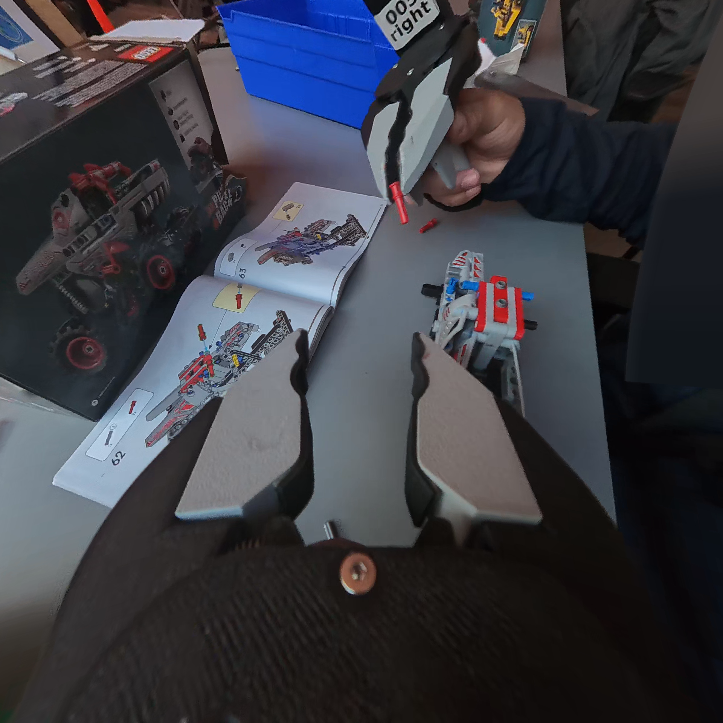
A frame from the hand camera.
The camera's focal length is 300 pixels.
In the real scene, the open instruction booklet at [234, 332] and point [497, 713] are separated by 253 mm, point to point.
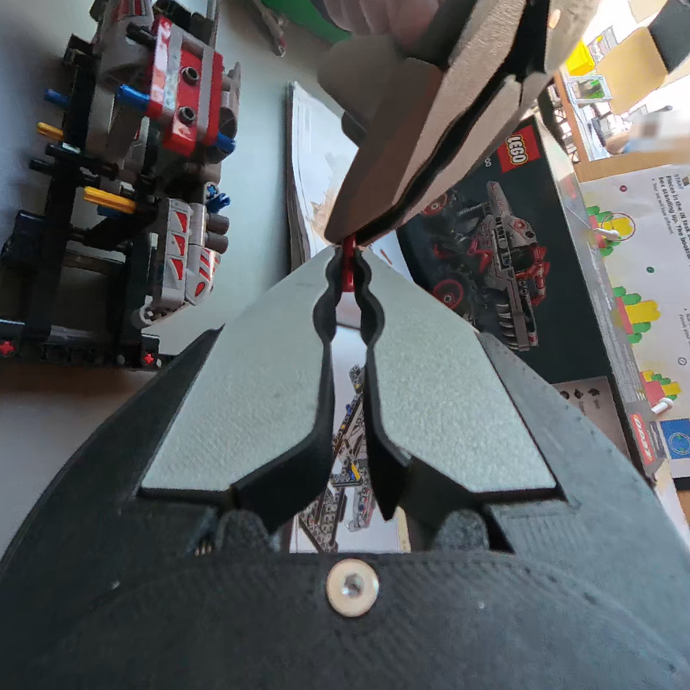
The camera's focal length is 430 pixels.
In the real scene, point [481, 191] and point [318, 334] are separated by 295 mm, point to point.
